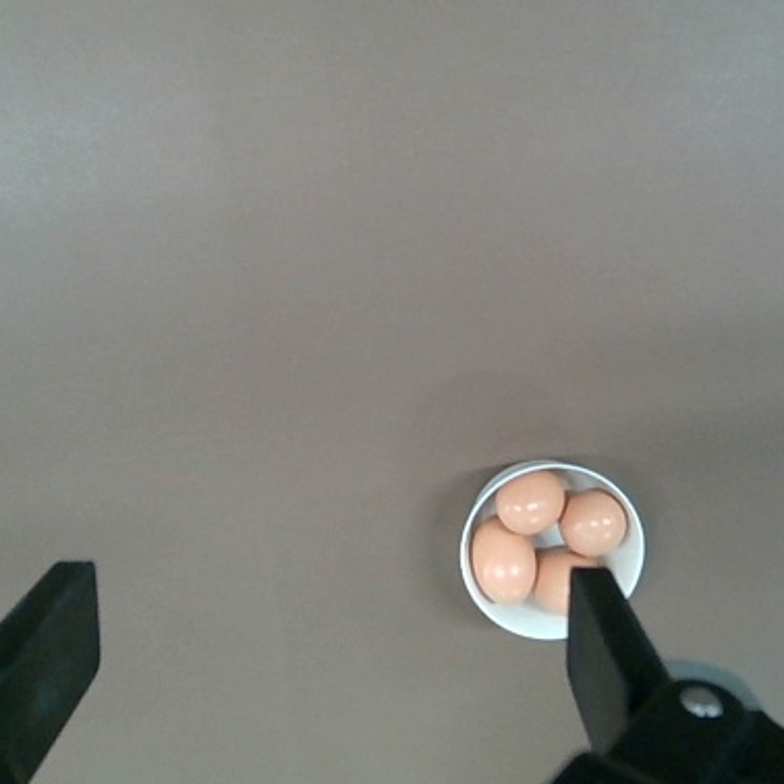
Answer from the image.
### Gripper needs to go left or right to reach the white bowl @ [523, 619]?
Right for the white bowl @ [523, 619].

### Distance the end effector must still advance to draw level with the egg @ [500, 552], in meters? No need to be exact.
Looks like 0.33 m.

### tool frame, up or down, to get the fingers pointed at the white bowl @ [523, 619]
Move the gripper down.

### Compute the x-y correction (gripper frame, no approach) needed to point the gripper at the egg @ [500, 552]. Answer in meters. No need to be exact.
Move the gripper 0.08 m to the right and 0.15 m down.

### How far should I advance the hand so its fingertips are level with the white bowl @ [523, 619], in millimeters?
Approximately 333 mm.

